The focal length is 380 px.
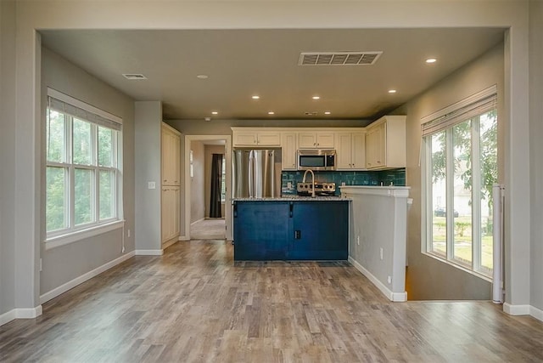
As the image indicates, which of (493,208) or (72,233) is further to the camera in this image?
(72,233)

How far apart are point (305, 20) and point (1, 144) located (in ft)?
8.93

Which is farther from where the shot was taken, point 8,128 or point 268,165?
point 268,165

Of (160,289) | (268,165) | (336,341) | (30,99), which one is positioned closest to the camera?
(336,341)

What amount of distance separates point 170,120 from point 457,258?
576 cm

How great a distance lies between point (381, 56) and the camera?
392 cm

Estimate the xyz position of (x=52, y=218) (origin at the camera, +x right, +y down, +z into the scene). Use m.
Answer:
(-2.27, 0.39, 3.89)

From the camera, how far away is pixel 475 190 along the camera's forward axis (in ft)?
13.5

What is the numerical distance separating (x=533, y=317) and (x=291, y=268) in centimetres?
270

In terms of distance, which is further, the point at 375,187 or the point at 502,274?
the point at 375,187

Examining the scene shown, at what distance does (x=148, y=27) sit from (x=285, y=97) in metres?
2.81

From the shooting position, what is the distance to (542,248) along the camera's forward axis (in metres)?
3.12

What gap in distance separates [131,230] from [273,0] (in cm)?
419

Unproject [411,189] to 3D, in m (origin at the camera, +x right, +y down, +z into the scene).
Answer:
(2.17, 0.12, 5.81)

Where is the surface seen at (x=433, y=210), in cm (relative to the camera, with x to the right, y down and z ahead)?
(225, 40, 524)

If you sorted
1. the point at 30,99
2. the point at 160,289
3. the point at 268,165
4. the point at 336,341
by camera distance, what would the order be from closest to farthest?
the point at 336,341 < the point at 30,99 < the point at 160,289 < the point at 268,165

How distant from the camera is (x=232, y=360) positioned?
2361 mm

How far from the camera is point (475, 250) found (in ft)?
13.5

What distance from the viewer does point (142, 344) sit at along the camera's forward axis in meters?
2.61

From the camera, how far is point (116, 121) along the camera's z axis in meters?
5.36

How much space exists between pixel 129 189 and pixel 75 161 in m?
1.58

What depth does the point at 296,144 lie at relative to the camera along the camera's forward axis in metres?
7.32

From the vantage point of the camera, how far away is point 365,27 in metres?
3.23
